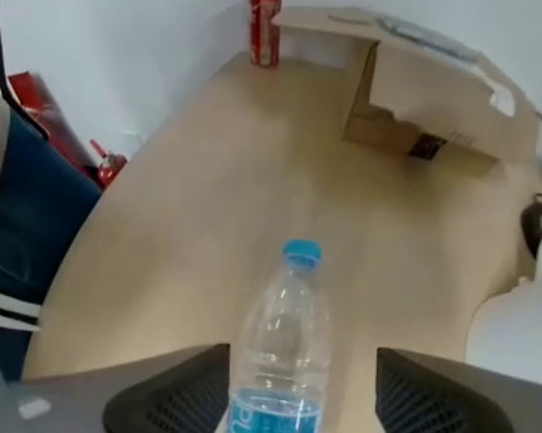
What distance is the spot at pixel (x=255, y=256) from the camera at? I'd estimate 24.7 centimetres.
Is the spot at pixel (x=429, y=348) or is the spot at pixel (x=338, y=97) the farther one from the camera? The spot at pixel (x=338, y=97) is further away.
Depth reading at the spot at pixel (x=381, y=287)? Roughly 22.3 centimetres from the viewpoint.
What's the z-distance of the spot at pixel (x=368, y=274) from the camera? Roughly 23.1 centimetres from the viewpoint.
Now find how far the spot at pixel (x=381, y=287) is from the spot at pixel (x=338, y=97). My estimate is 36.5 centimetres.
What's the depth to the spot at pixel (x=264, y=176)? Estimated at 30.5 centimetres.
